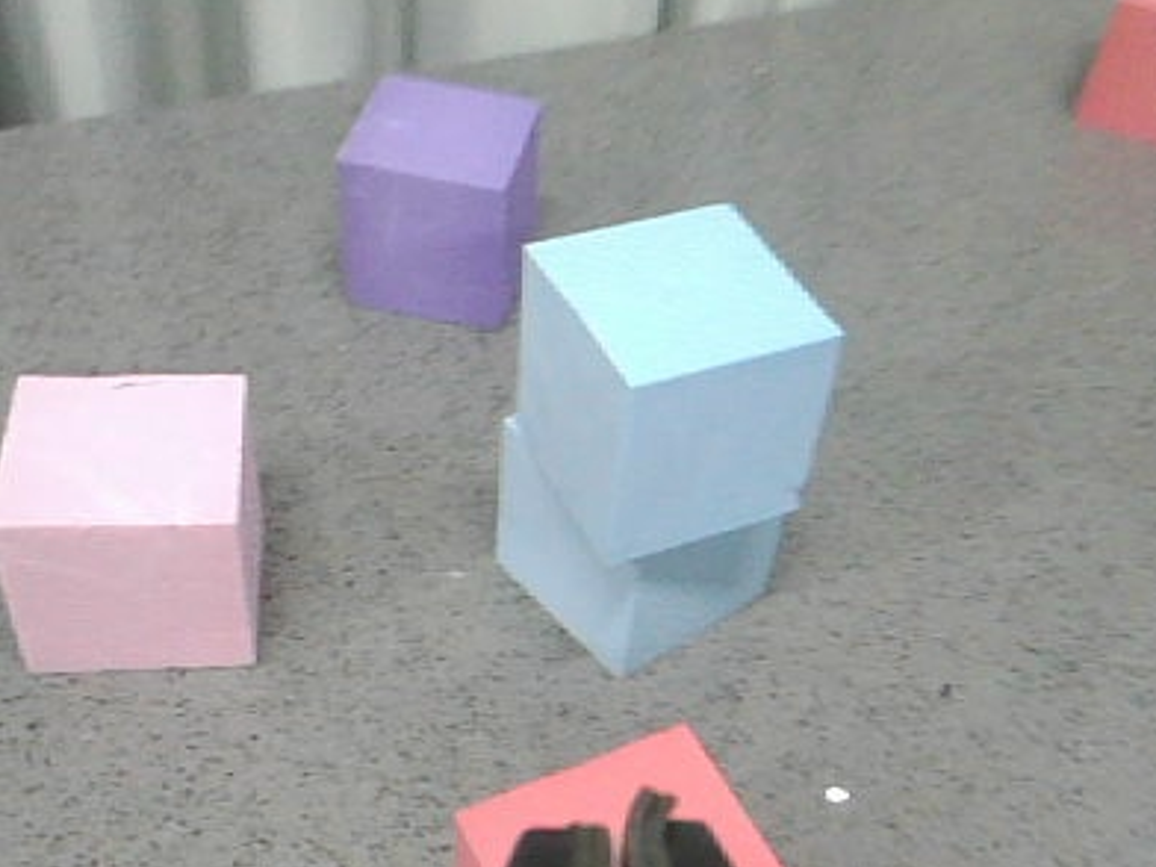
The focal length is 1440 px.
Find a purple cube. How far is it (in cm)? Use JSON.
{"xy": [437, 163], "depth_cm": 49.3}
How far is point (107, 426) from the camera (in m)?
0.39
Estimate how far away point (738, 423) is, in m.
0.35
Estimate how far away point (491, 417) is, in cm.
49.8
